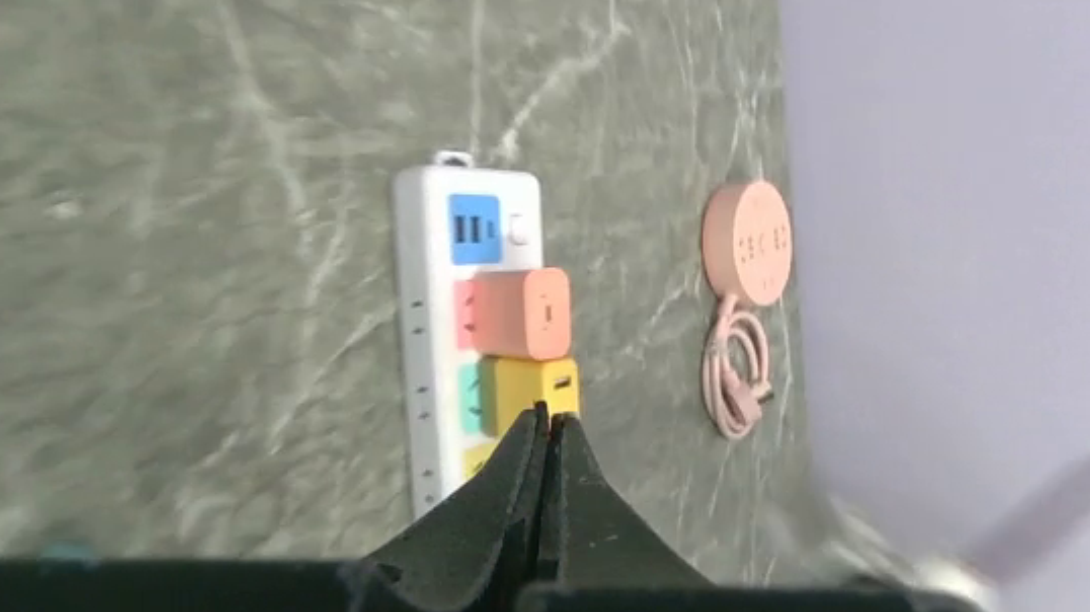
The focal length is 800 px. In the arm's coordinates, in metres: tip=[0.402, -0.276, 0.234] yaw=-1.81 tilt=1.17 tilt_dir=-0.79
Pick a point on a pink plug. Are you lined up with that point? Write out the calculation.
Pink plug: at (517, 315)
Where the gripper would land if it went straight down: (95, 384)
Offset right in the picture: about 0.154 m
Offset up in the picture: about 0.030 m
Picture right, in the arm's axes = (cos(yaw), sin(yaw)) = (cos(-1.81), sin(-1.81)) = (-0.237, -0.972)
Picture up, in the arm's axes = (-sin(yaw), cos(yaw)) = (0.972, -0.237)
Move = offset right * picture right + offset up * picture up = 0.154 * (-0.237, -0.972) + 0.030 * (0.972, -0.237) = (-0.007, -0.157) m
Goal = tip + move = (0.402, -0.276) + (-0.007, -0.157) = (0.395, -0.433) m
Length of the move = sqrt((-0.007)^2 + (-0.157)^2) = 0.157 m
Lined up (within 0.02 m)? 0.157 >= 0.02, so no
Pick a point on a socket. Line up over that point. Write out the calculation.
Socket: at (426, 331)
Where the gripper would land if it went straight down: (95, 384)
Offset right in the picture: about 0.137 m
Offset up in the picture: about 0.023 m
Picture right, in the arm's axes = (cos(yaw), sin(yaw)) = (cos(-1.81), sin(-1.81)) = (-0.237, -0.972)
Picture up, in the arm's axes = (-sin(yaw), cos(yaw)) = (0.972, -0.237)
Move = offset right * picture right + offset up * picture up = 0.137 * (-0.237, -0.972) + 0.023 * (0.972, -0.237) = (-0.010, -0.139) m
Goal = tip + move = (0.402, -0.276) + (-0.010, -0.139) = (0.392, -0.415) m
Length of the move = sqrt((-0.010)^2 + (-0.139)^2) = 0.139 m
Lined up already (within 0.02 m)? 0.139 >= 0.02, so no
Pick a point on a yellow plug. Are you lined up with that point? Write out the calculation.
Yellow plug: at (527, 386)
Where the gripper would land if it went straight down: (95, 384)
Offset right in the picture: about 0.164 m
Offset up in the picture: about -0.002 m
Picture right, in the arm's axes = (cos(yaw), sin(yaw)) = (cos(-1.81), sin(-1.81)) = (-0.237, -0.972)
Picture up, in the arm's axes = (-sin(yaw), cos(yaw)) = (0.972, -0.237)
Move = offset right * picture right + offset up * picture up = 0.164 * (-0.237, -0.972) + (-0.002) * (0.972, -0.237) = (-0.041, -0.159) m
Goal = tip + move = (0.402, -0.276) + (-0.041, -0.159) = (0.361, -0.435) m
Length of the move = sqrt((-0.041)^2 + (-0.159)^2) = 0.164 m
Lined up (within 0.02 m)? 0.164 >= 0.02, so no
